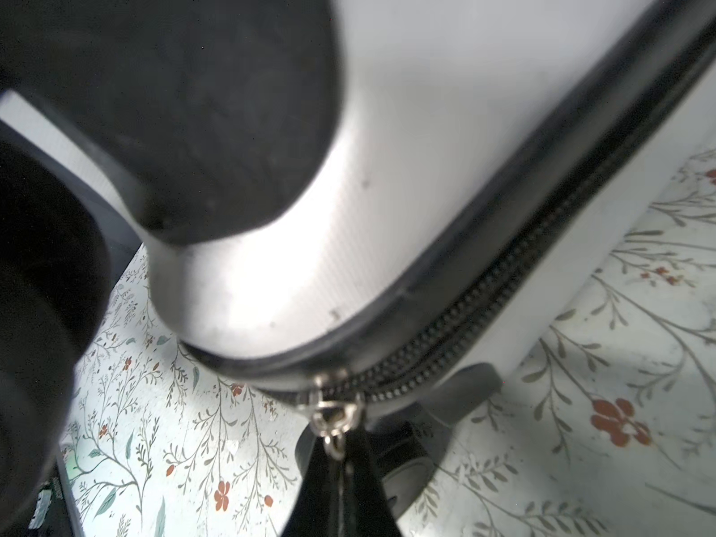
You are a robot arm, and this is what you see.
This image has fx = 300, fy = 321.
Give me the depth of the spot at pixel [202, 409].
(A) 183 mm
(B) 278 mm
(B) 278 mm
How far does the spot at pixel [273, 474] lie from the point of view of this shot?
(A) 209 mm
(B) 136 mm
(A) 209 mm
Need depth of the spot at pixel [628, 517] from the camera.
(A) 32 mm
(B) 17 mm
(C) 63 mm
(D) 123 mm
(D) 123 mm
